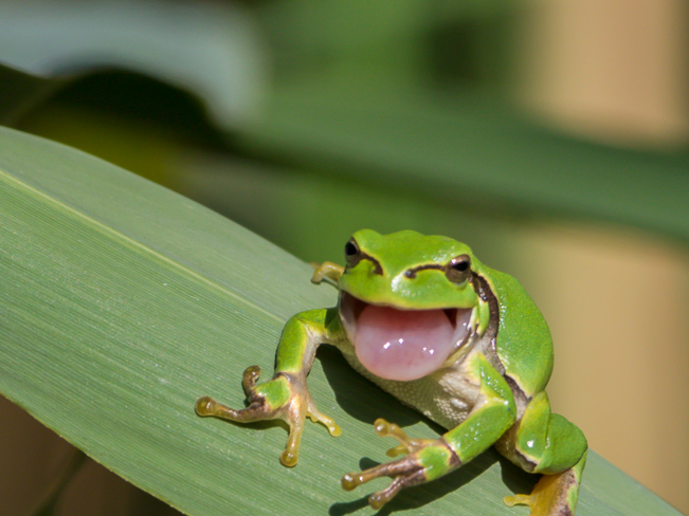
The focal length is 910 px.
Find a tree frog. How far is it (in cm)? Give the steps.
Position in the image: (438, 376)
Opposite edges: (315, 275), (575, 499)
Size in pixels = √((575 − 315)² + (499 − 275)²) = 343 px
True size ≈ 3.4 cm
Depth = focal length × true size ÷ size in pixels = 910 × 3.4 ÷ 343 = 9.0 cm
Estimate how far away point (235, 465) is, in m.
0.07
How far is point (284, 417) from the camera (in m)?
0.08
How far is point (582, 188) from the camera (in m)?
0.13
